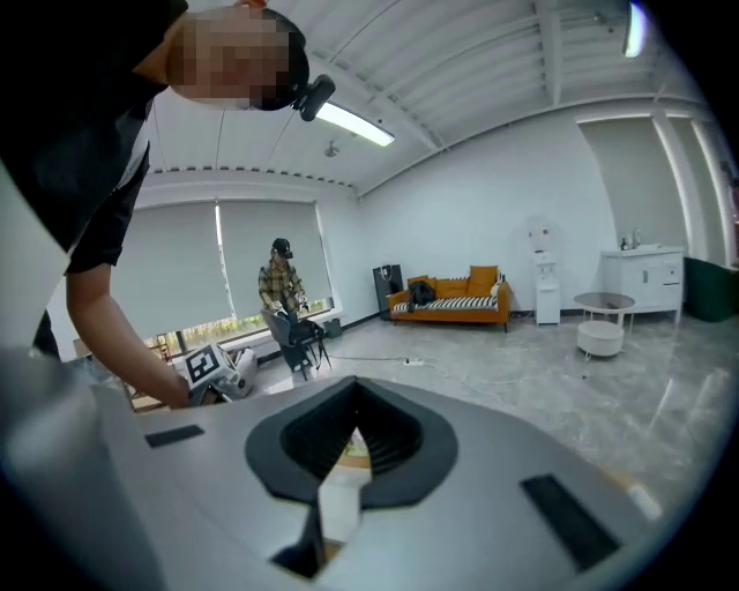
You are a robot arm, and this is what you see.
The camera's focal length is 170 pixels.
In terms of distance from the camera, does pixel x=350, y=294 exceed pixel x=312, y=159?
yep
delta depth pixel x=340, y=193 vs the sofa at x=450, y=301? In m, please. Digits only.
1.10
In this picture, how far from the camera is pixel x=353, y=148? In m, please. Digits only.
2.30
